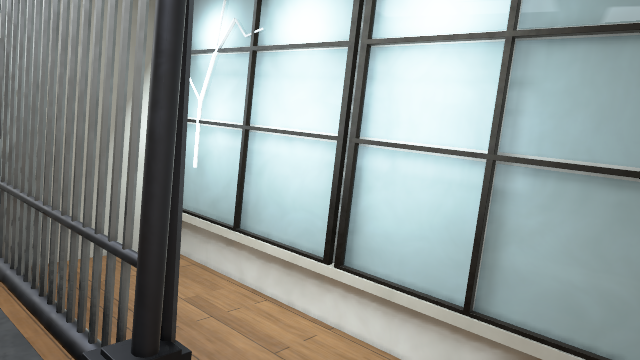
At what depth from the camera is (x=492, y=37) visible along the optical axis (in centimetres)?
226.2

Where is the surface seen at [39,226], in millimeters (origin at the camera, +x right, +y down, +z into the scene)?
(-666, 110, 1032)

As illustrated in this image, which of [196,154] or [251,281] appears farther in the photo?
[196,154]

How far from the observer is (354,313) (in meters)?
2.948

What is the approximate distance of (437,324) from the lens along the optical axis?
256.1cm

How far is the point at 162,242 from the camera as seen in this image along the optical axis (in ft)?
2.225

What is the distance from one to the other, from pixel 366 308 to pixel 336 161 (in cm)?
99.8

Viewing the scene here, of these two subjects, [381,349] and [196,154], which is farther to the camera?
[196,154]

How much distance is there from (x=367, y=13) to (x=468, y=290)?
5.828ft

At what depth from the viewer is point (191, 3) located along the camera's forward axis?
2.214 ft

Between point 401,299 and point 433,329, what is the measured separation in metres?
0.253

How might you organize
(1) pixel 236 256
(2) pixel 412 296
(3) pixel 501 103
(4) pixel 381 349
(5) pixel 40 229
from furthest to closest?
(1) pixel 236 256
(4) pixel 381 349
(2) pixel 412 296
(3) pixel 501 103
(5) pixel 40 229

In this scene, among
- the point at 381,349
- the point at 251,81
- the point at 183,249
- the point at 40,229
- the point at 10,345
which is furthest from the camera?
the point at 183,249

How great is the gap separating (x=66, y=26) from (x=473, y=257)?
6.890ft

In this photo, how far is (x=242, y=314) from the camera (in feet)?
10.188

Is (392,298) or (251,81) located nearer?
(392,298)

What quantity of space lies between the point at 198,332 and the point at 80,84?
226.3cm

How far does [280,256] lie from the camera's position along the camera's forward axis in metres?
3.261

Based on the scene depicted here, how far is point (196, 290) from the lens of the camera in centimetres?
344.4

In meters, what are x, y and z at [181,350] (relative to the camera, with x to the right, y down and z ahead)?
(-0.231, 0.285, 0.727)

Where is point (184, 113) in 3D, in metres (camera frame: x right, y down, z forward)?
(-0.217, -0.106, 0.696)

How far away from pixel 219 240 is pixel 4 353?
3.078 metres

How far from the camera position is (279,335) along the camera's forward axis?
9.363 ft
